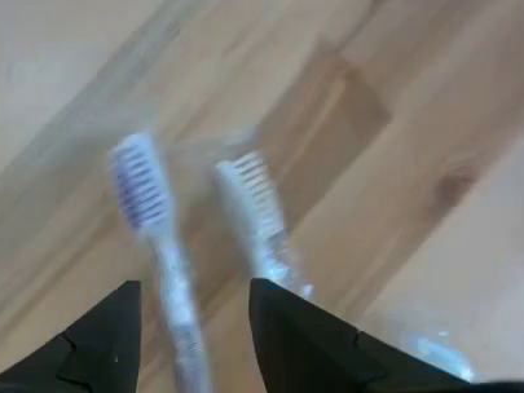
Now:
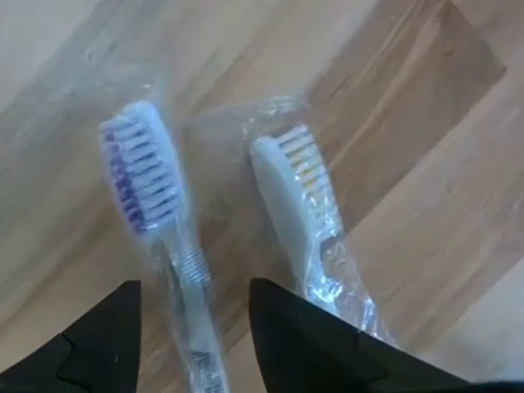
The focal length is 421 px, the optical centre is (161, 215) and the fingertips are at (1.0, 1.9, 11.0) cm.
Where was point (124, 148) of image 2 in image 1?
[126, 166]
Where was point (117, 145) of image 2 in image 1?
[120, 165]
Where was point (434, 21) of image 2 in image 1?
[341, 81]
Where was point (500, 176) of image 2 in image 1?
[396, 190]
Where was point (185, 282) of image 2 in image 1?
[171, 267]
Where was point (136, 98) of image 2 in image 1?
[134, 131]
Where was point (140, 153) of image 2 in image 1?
[137, 170]
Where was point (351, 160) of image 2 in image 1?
[290, 177]
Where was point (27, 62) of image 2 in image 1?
[50, 105]
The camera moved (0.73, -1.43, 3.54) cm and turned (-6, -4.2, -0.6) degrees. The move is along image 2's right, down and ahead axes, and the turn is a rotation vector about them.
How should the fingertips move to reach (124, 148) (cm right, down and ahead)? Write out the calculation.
In image 1: (126, 166)
Lens distortion: small
Corrected for the turn = (126, 166) rotated by (6, 4.2, 0.6) degrees = (157, 121)
Parallax in x = 157 - 124 = 33 px
Pixels from centre = 157 - 161 = -4 px
Depth = (focal length × move right - pixels from centre × move ahead) / parallax = (421 × 0.73 - (-4) × 3.54) / 33 = (307.33 - (-14.16)) / 33 = 321.49 / 33 = 9.7 cm
Right of the camera = (x - centre x) × depth / focal length = (124 - 161) × 9.7 / 421 = -0.9 cm
Down from the camera = (y - centre y) × depth / focal length = (148 - 215) × 9.7 / 421 = -1.5 cm
Offset = (right, down, depth) - fingertips = (-0.9, -1.5, 9.7) - (1.0, 1.9, 11.0) = (-1.9, -3.4, -1.3) cm
Would the fingertips close on that exact spot? no
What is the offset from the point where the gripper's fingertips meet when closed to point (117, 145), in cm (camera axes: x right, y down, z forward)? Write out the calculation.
In image 1: (120, 165)
Lens distortion: small
Corrected for the turn = (120, 165) rotated by (6, 4.2, 0.6) degrees = (151, 120)
Parallax in x = 151 - 117 = 34 px
Pixels from centre = 151 - 161 = -10 px
Depth = (focal length × move right - pixels from centre × move ahead) / parallax = (421 × 0.73 - (-10) × 3.54) / 34 = (307.33 - (-35.4)) / 34 = 342.73 / 34 = 10.1 cm
Right of the camera = (x - centre x) × depth / focal length = (117 - 161) × 10.1 / 421 = -1.1 cm
Down from the camera = (y - centre y) × depth / focal length = (145 - 215) × 10.1 / 421 = -1.7 cm
Offset = (right, down, depth) - fingertips = (-1.1, -1.7, 10.1) - (1.0, 1.9, 11.0) = (-2.1, -3.6, -0.9) cm
Would the fingertips close on that exact spot? no
